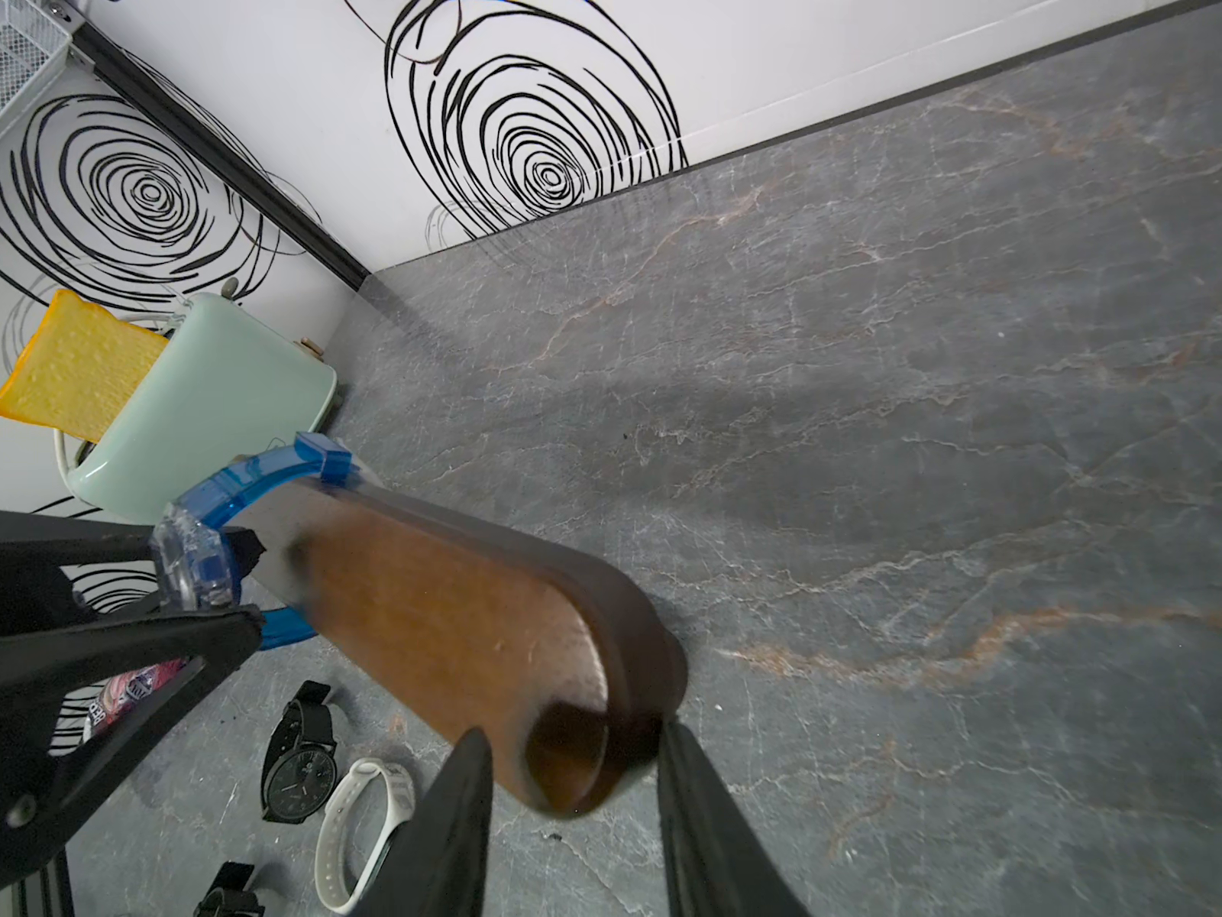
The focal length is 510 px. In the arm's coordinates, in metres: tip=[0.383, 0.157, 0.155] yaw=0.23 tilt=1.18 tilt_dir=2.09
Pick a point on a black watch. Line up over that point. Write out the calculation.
Black watch: at (296, 785)
Spot straight below the gripper: (577, 749)
Offset right in the image: about -0.297 m
Offset up in the image: about 0.016 m, after correcting for the viewing angle (in raw pixels, the point is below the landing spot)
Image right, in the arm's axes = (cos(yaw), sin(yaw)) = (cos(0.23), sin(0.23)) = (0.974, 0.228)
Image up, in the arm's axes = (-sin(yaw), cos(yaw)) = (-0.228, 0.974)
Move = offset right * image right + offset up * image up = -0.297 * (0.974, 0.228) + 0.016 * (-0.228, 0.974) = (-0.293, -0.052) m
Target = tip + move = (0.383, 0.157) + (-0.293, -0.052) = (0.090, 0.105) m
Distance to move = sqrt((-0.293)^2 + (-0.052)^2) = 0.298 m
Lined up before the move (within 0.02 m)? 0.298 >= 0.02, so no
